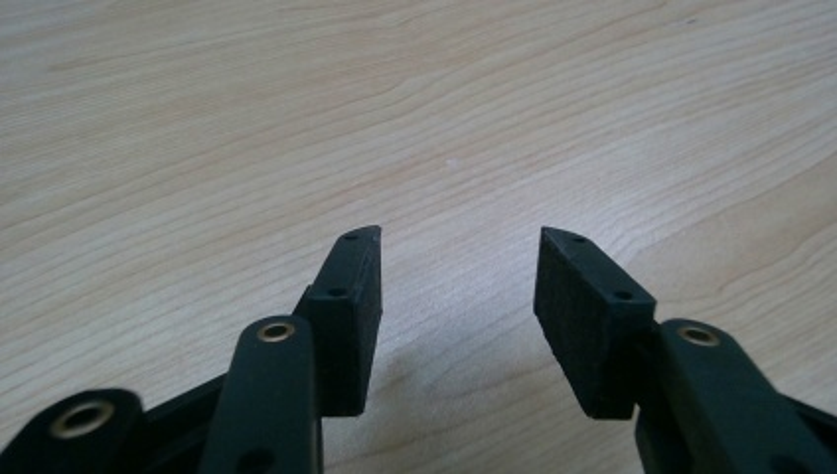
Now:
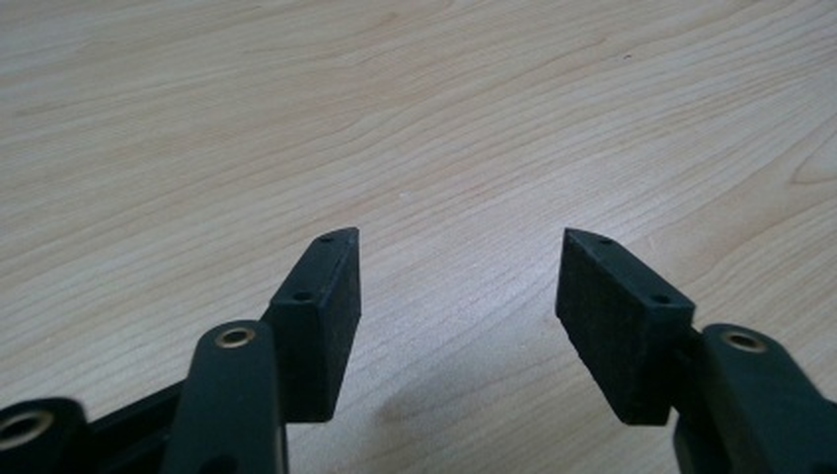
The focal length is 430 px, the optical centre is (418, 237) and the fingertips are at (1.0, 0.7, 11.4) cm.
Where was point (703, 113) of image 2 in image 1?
[779, 84]
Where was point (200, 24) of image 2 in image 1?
out of view
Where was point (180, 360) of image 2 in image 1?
[218, 325]
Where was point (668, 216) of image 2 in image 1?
[740, 193]
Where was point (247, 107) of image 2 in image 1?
[284, 66]
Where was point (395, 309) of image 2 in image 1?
[442, 282]
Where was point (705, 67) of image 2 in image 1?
[780, 34]
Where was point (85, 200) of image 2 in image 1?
[119, 158]
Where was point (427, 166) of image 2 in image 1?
[476, 133]
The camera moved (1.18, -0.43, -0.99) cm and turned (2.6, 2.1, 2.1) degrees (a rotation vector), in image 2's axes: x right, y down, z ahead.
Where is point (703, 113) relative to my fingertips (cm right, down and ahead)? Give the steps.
Match in image 1: (779, 84)
Lens distortion: small
Corrected for the turn = (779, 84) rotated by (-2.6, -2.1, -2.1) degrees = (743, 97)
Disparity in x = 743 - 703 = 40 px
Pixels from centre = 743 - 418 = 325 px
Depth = (focal length * move right - pixels from centre * move ahead) / disparity = (430 * 1.18 - 325 * (-0.99)) / 40 = (507.4 - (-321.75)) / 40 = 829.15 / 40 = 20.7 cm
Right of the camera: about 13.9 cm
Down from the camera: about -6.0 cm
From the fingertips = (right, down, depth) - fingertips = (13.9, -6.0, 20.7) - (1.0, 0.7, 11.4) = (12.9, -6.7, 9.3) cm
Between the fingers? no
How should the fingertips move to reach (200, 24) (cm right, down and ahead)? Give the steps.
Match in image 1: out of view, so can't triangulate
Depth: about 27.6 cm
Right of the camera: about -14.2 cm
Down from the camera: about -13.8 cm
From the fingertips = (right, down, depth) - fingertips = (-14.2, -13.8, 27.6) - (1.0, 0.7, 11.4) = (-15.2, -14.5, 16.2) cm
Between the fingers? no
